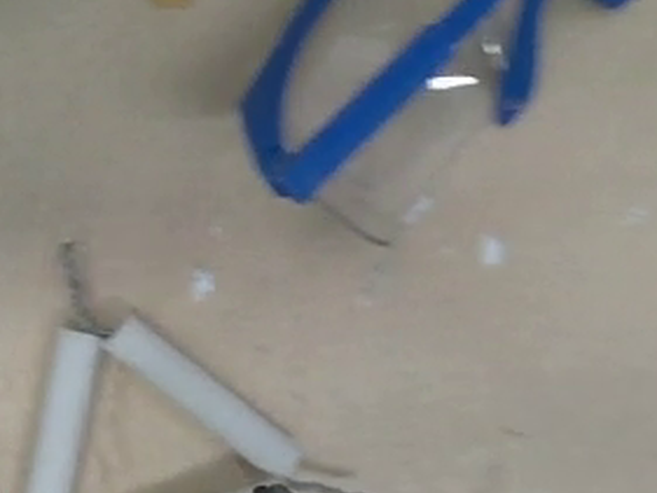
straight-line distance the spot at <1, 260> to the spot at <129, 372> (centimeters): 4.0
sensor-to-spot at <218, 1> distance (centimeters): 22.9
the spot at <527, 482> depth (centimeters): 26.5
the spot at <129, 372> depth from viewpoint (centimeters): 23.4
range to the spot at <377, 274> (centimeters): 24.7
